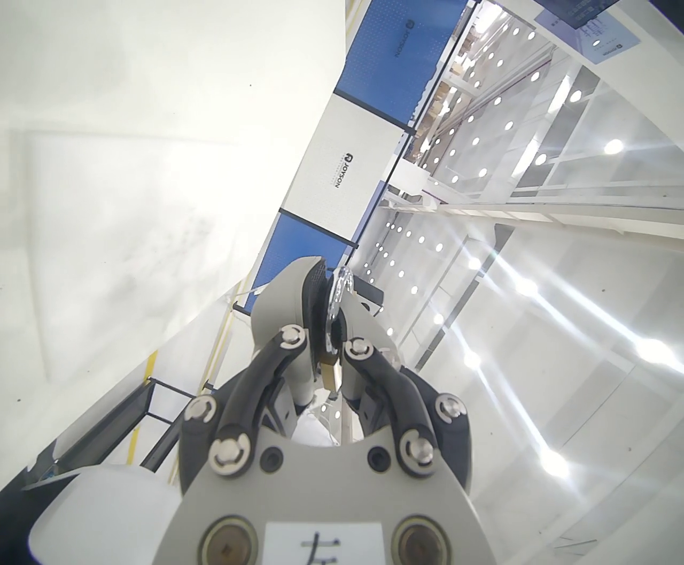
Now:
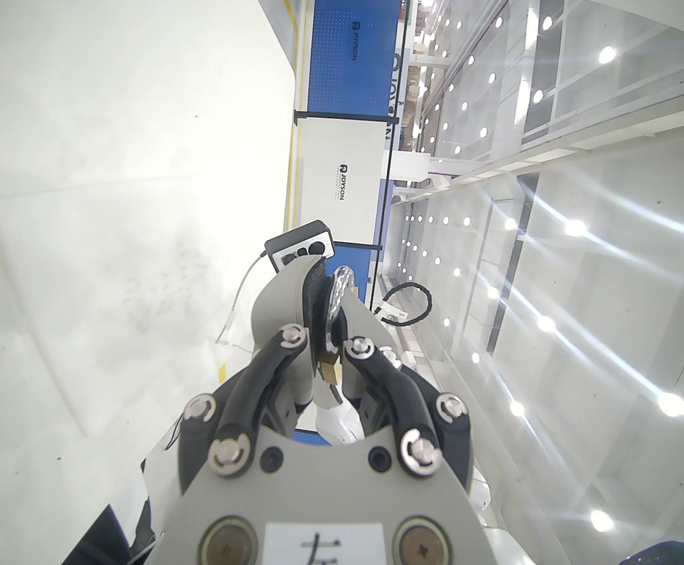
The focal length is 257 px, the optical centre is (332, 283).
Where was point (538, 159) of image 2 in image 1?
[519, 215]
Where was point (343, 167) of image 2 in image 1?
[348, 156]
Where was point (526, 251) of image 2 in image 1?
[479, 292]
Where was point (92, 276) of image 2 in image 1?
[106, 228]
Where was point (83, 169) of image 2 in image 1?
[134, 118]
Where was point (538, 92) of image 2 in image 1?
[543, 155]
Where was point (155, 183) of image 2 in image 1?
[193, 145]
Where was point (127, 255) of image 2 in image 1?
[143, 212]
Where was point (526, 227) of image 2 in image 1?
[486, 271]
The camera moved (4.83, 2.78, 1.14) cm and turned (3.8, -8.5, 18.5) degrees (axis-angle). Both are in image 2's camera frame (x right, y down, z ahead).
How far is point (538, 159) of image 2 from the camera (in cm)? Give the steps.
In image 1: (519, 215)
Lens distortion: too large to triangulate
Estimated depth ≈ 637.5 cm
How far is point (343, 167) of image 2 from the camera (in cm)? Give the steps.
In image 1: (348, 156)
Lens distortion: small
With the camera's turn undone = (348, 156) rotated by (-3.8, 8.5, -18.5) degrees = (347, 171)
Disparity in x = 347 - 343 = 4 px, too small to triangulate
Estimated depth ≈ 288.1 cm
